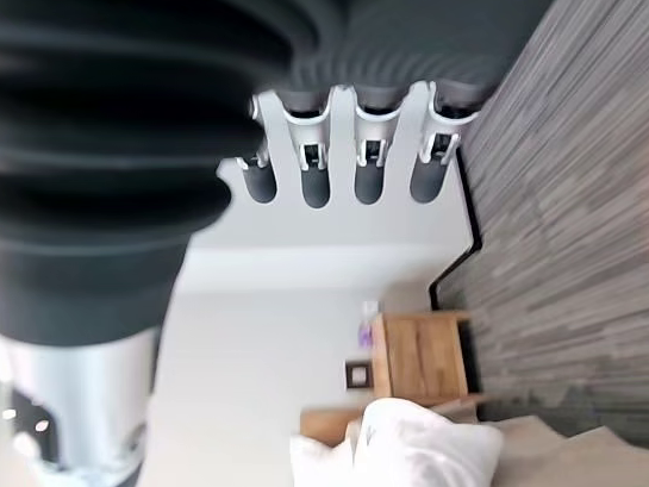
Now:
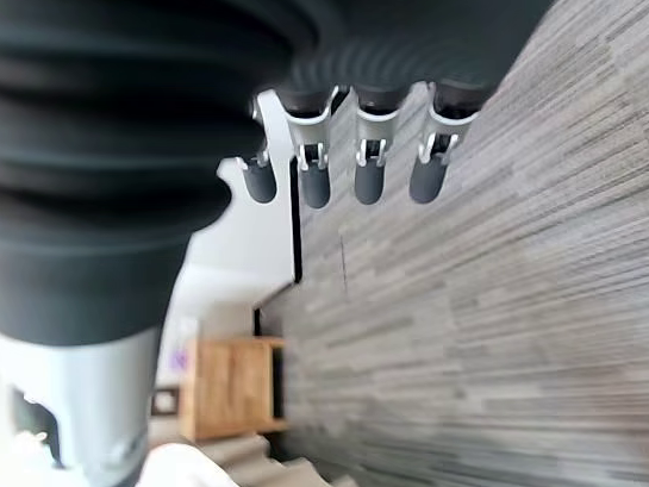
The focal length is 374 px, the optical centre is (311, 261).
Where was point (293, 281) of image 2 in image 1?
[471, 250]
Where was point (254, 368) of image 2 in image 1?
[441, 341]
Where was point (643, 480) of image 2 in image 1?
out of view
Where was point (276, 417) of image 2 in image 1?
[472, 392]
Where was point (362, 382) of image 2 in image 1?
[588, 341]
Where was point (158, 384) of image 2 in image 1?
[352, 360]
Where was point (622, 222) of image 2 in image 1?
out of view
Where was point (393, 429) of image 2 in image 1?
[644, 390]
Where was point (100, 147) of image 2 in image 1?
on the gripper
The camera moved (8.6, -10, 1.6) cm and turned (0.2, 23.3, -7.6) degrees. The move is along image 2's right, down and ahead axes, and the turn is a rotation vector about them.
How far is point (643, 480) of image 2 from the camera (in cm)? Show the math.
Same point in image 1: out of view, so can't triangulate
Depth by eye ≈ 56.8 cm
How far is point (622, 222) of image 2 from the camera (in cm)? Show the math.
Same point in image 1: out of view, so can't triangulate
Depth by eye ≈ 64.6 cm
